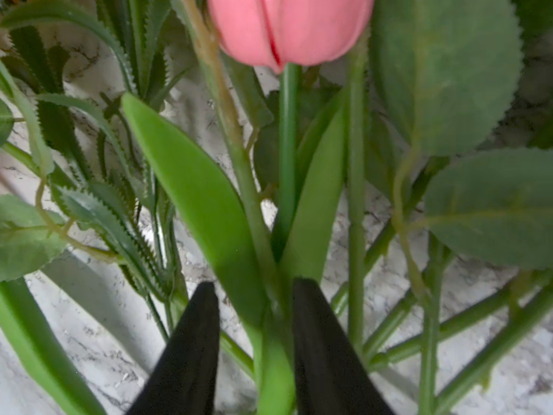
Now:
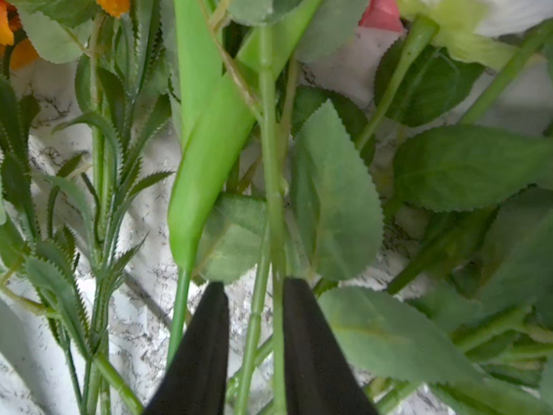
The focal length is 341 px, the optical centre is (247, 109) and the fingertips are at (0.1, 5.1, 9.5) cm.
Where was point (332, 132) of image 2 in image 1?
out of view
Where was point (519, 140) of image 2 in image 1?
out of view
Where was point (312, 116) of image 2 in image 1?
out of view
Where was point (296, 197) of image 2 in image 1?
[379, 60]
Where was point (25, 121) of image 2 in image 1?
[56, 66]
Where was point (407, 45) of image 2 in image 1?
out of view
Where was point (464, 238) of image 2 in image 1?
out of view
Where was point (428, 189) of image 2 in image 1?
out of view
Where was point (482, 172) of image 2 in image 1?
out of view
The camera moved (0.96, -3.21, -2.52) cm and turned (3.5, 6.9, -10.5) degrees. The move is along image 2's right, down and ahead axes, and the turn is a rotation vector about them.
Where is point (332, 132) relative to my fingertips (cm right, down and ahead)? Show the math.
Match in image 1: out of view, so can't triangulate
Depth: about 10.8 cm
Right of the camera = (x - centre x) * depth / focal length = (332 - 247) * 10.8 / 341 = 2.7 cm
Down from the camera = (y - centre y) * depth / focal length = (132 - 109) * 10.8 / 341 = 0.7 cm
Offset = (right, down, depth) - fingertips = (2.7, 0.7, 10.8) - (0.1, 5.1, 9.5) = (2.6, -4.4, 1.3) cm
If I closed now, would that point be between the fingertips? no
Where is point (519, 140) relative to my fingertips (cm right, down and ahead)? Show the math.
Match in image 1: out of view, so can't triangulate
Depth: about 11.7 cm
Right of the camera = (x - centre x) * depth / focal length = (519 - 247) * 11.7 / 341 = 9.3 cm
Down from the camera = (y - centre y) * depth / focal length = (140 - 109) * 11.7 / 341 = 1.1 cm
Offset = (right, down, depth) - fingertips = (9.3, 1.1, 11.7) - (0.1, 5.1, 9.5) = (9.2, -4.0, 2.2) cm
If I closed now, would that point be between the fingertips? no
